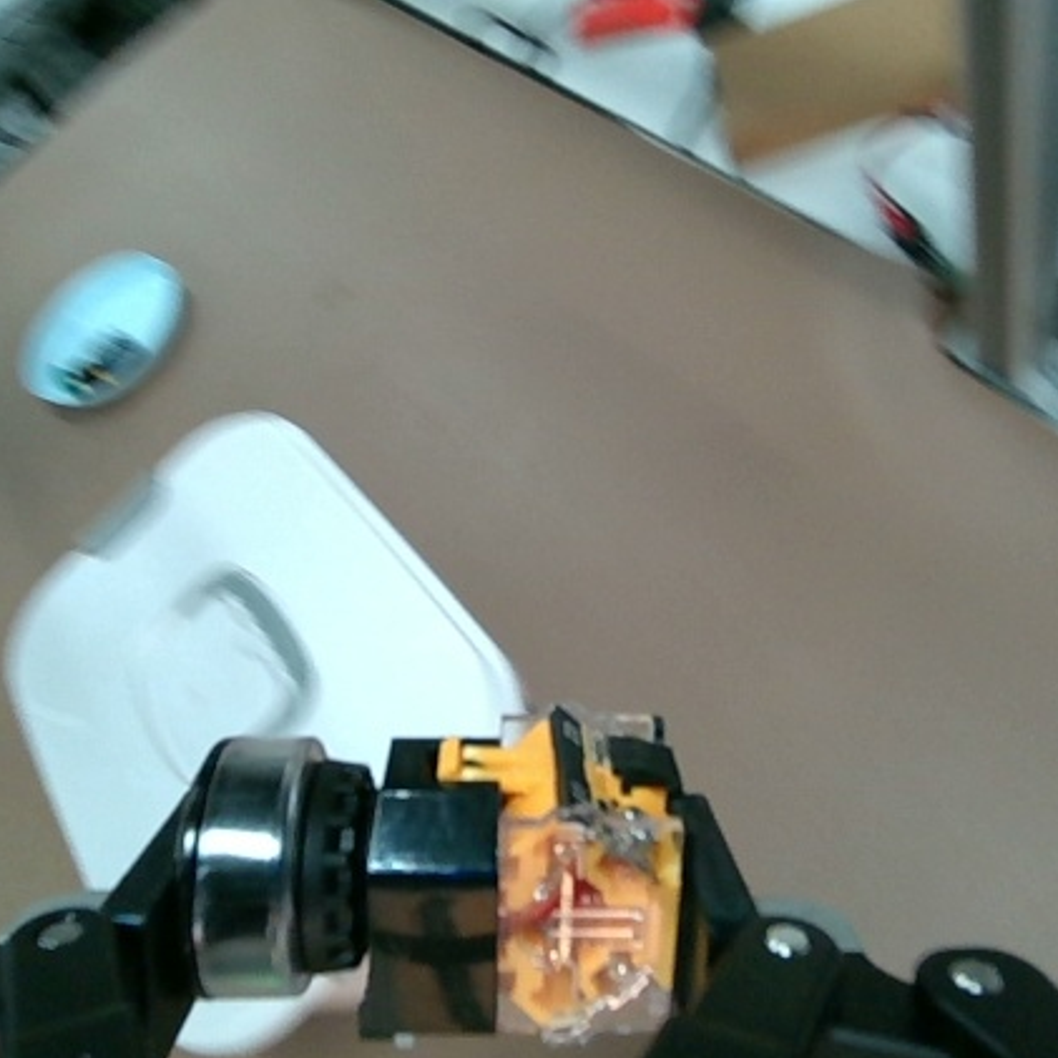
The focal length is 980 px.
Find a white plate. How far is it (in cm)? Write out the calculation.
Pixel: (106, 327)
Edges: (49, 400), (160, 261)
Apparent span = √((160 - 49)² + (400 - 261)²) = 178 px
Physical span ≈ 18.1 cm
Distance = focal length × physical span / apparent span = 980 × 18.1 / 178 = 99.7 cm
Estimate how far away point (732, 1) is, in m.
0.87
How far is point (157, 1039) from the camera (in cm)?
12.1
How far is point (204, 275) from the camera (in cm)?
99.5
